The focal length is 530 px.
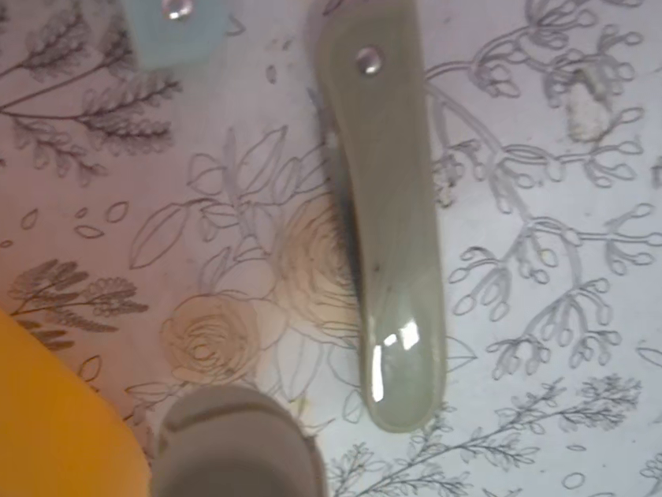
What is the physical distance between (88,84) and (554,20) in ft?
0.338

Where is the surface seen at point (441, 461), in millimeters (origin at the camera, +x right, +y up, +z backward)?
(32, -59, -157)

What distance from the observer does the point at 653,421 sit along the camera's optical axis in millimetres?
165

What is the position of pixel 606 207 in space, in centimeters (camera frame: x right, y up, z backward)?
(6.6, 0.8, -14.4)

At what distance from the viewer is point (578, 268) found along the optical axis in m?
0.147

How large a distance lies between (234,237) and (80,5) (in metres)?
0.057

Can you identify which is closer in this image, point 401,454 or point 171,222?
point 171,222

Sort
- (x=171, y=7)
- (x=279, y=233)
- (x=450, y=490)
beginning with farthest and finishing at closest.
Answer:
(x=450, y=490), (x=279, y=233), (x=171, y=7)

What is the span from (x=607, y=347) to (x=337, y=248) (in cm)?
8.0

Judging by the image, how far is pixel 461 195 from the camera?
13.7 centimetres

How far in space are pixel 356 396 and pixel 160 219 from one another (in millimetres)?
69

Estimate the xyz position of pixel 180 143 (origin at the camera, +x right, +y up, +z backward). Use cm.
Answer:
(-3.6, 2.2, -12.2)

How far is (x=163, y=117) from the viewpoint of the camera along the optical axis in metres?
0.120

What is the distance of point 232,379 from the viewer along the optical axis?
0.139 m

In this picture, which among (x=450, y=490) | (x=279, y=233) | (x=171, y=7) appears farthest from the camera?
(x=450, y=490)

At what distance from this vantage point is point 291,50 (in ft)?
0.400

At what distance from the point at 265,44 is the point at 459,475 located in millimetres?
123

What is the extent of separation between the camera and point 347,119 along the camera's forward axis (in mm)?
120

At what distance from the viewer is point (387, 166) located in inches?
4.84

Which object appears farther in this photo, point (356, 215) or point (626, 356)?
point (626, 356)

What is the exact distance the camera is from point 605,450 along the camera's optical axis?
0.165m

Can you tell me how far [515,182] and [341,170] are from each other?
0.140 feet
